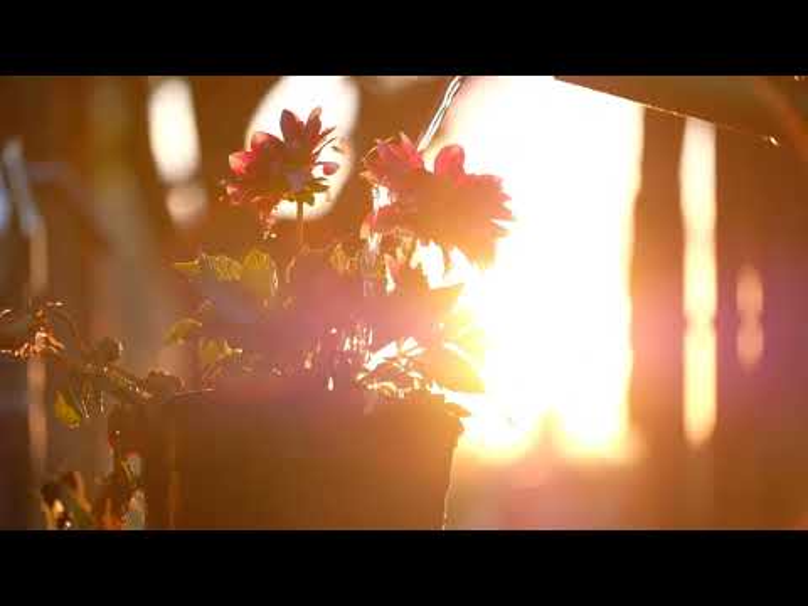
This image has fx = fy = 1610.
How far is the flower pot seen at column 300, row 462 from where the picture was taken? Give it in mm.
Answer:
1048 millimetres
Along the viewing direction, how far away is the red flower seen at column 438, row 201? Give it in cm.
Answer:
112.9 centimetres
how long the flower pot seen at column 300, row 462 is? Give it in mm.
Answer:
200 millimetres
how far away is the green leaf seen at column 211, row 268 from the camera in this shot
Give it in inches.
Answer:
44.3 inches
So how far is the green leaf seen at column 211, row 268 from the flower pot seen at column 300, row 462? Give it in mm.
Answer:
164 millimetres
